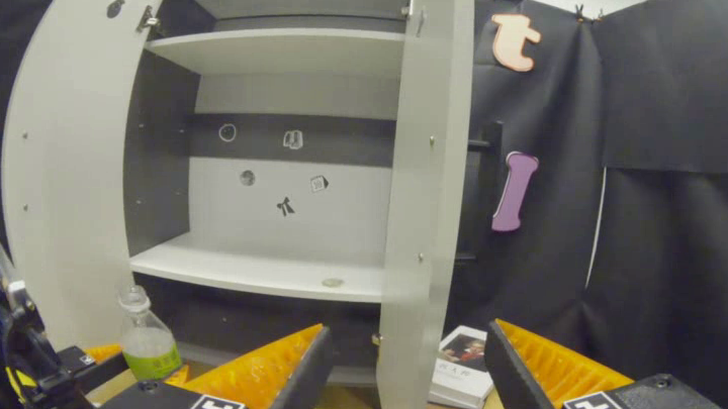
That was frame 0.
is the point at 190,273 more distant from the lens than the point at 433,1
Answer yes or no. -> yes
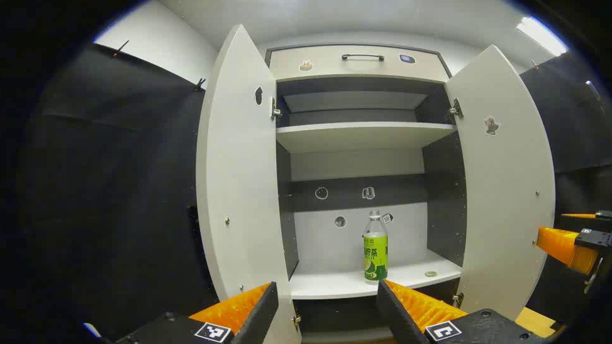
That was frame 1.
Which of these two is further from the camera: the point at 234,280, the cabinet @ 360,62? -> cabinet @ 360,62
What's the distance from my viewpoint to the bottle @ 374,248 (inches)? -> 16.5
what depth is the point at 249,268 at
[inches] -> 9.2
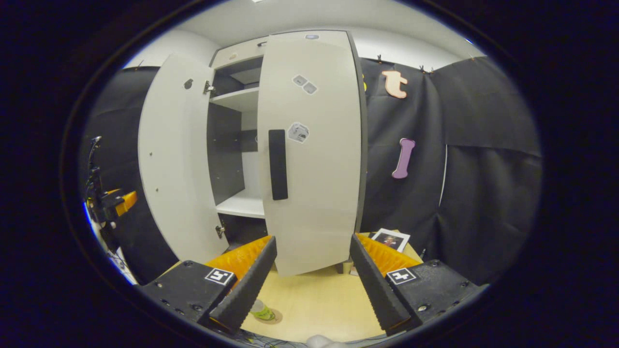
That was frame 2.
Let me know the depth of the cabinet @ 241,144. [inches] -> 25.7
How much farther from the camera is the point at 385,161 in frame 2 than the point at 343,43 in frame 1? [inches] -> 14.8
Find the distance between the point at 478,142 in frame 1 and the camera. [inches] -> 12.8
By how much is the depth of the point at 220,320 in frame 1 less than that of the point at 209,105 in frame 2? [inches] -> 12.8
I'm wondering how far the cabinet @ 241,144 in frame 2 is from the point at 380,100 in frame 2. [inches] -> 33.4
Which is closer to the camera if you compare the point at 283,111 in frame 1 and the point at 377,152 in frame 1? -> point at 283,111 in frame 1
